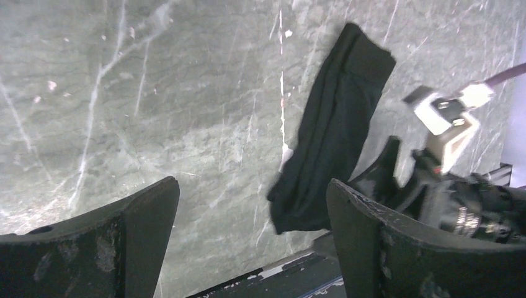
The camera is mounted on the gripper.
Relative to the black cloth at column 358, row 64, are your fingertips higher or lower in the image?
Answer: lower
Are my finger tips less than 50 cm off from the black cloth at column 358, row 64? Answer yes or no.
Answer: yes
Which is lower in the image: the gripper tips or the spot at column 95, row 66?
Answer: the gripper tips
